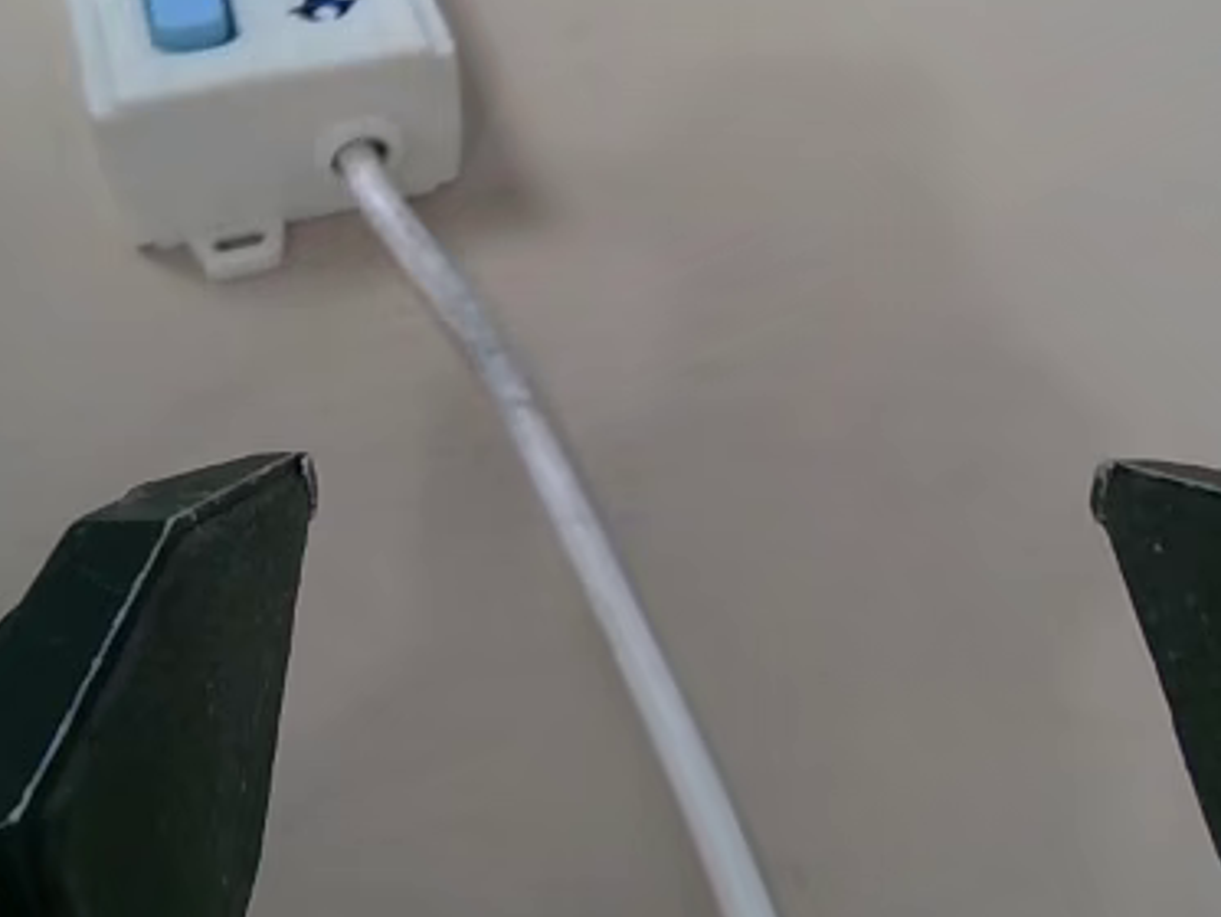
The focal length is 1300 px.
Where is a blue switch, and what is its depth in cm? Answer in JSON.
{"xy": [184, 4], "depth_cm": 19.8}
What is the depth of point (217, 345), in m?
0.222
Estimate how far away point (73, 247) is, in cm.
23.2
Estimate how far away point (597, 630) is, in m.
0.186
